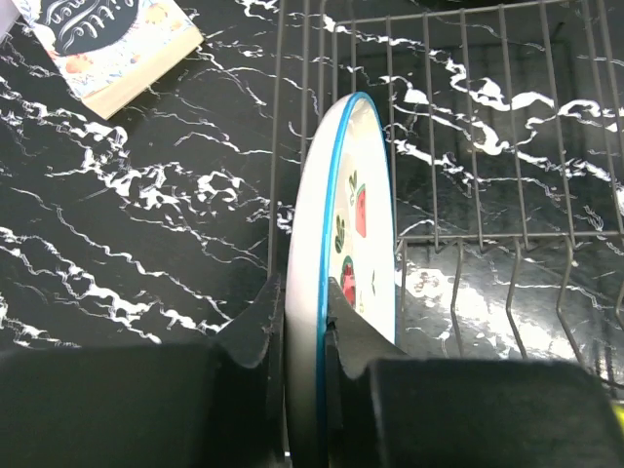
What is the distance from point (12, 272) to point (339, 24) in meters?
0.389

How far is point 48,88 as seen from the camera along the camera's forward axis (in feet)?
1.304

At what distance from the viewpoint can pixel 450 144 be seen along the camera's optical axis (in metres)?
0.313

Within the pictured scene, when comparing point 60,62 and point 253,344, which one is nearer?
point 253,344

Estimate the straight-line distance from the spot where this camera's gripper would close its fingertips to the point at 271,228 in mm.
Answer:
178

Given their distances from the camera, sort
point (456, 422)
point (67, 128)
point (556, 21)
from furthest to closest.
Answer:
point (67, 128), point (556, 21), point (456, 422)

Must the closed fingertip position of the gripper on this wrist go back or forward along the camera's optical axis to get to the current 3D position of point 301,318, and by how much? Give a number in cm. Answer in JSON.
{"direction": "back", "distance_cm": 5.0}

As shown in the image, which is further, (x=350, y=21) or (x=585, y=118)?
(x=350, y=21)

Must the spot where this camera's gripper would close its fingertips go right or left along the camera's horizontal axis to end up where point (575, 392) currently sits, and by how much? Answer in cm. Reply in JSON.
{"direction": "right", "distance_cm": 2.4}

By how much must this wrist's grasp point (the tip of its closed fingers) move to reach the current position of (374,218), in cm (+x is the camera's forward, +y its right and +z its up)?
(10.2, 4.2, 3.2)

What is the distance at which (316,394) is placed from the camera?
9.3cm

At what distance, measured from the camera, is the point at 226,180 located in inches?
13.37

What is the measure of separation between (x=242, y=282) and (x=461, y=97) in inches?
9.54

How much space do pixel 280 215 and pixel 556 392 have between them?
0.298 meters

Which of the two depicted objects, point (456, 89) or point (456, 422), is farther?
point (456, 89)

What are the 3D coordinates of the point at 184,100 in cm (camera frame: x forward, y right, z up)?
(36.5, -12.4, 13.2)

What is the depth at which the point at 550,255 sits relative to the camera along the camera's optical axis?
28.3 cm

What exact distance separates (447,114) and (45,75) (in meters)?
0.413

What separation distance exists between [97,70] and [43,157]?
0.106 meters

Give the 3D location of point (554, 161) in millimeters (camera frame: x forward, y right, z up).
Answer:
(297, 190, 60)

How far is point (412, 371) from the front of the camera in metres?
0.040

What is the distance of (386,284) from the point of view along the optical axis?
10.74 inches

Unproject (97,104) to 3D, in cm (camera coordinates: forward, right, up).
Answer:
(35.6, -20.4, 12.5)

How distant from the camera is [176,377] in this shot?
3.5 centimetres

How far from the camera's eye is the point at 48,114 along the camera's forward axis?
390 millimetres

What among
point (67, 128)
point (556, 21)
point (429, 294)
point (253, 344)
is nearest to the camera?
point (253, 344)

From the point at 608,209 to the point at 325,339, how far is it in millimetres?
290
